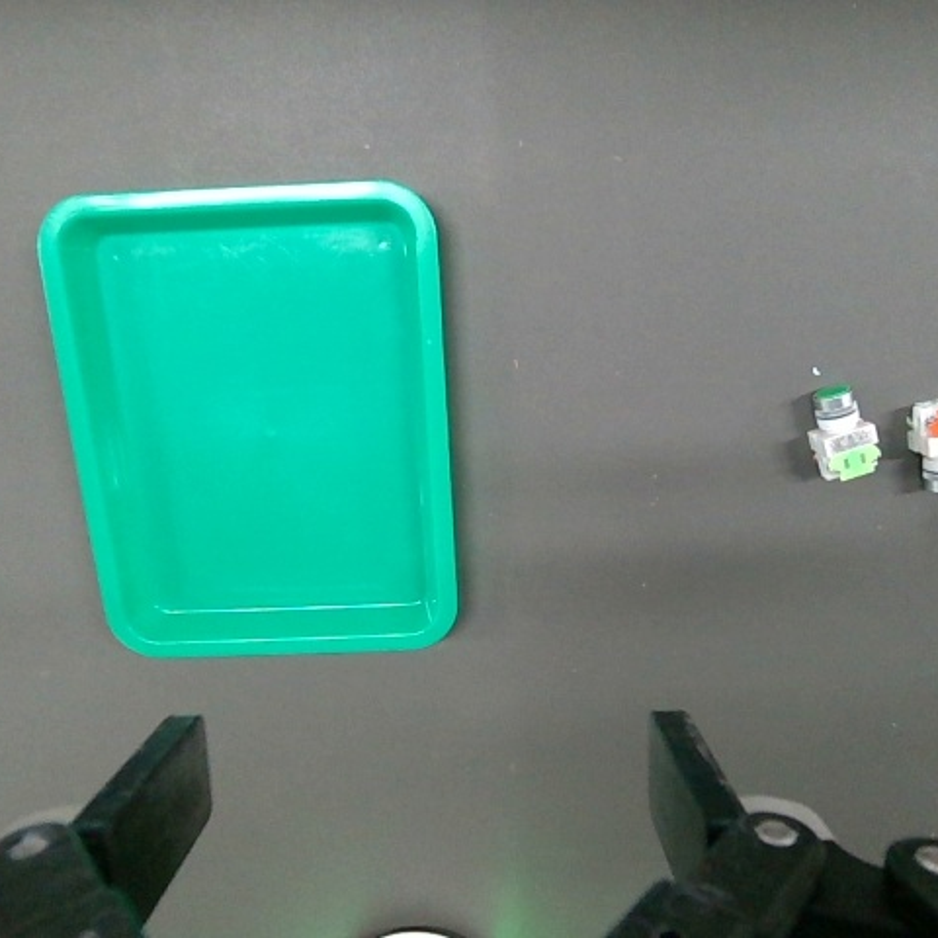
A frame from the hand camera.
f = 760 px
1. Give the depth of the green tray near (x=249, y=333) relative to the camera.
0.535 m.
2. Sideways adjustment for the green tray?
Left: 0.153 m.
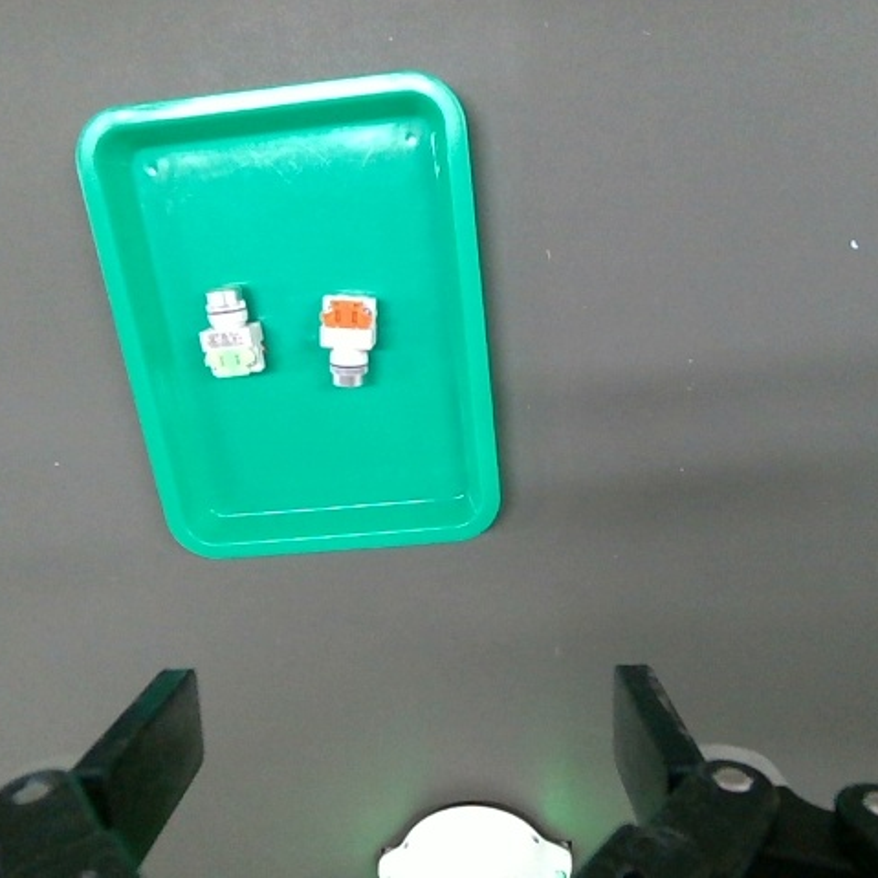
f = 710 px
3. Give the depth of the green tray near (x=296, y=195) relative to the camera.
0.501 m.
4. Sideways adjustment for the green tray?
Left: 0.103 m.
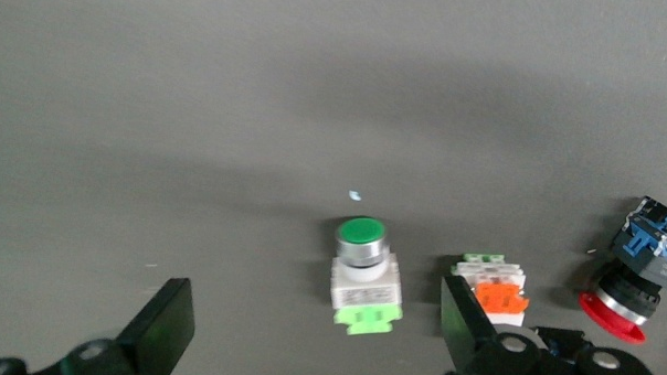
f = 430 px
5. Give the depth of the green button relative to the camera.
0.239 m.
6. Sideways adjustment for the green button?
Right: 0.018 m.
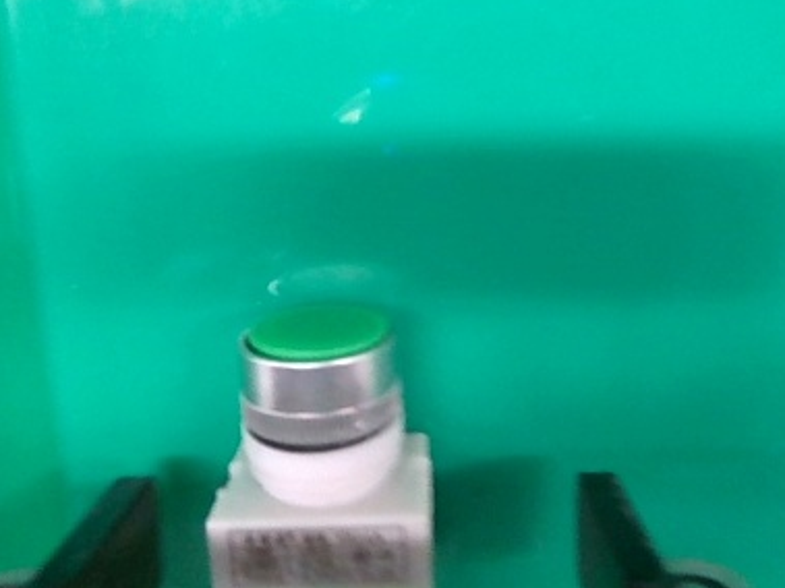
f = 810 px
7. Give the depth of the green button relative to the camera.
0.139 m.
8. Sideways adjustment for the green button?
Left: 0.004 m.
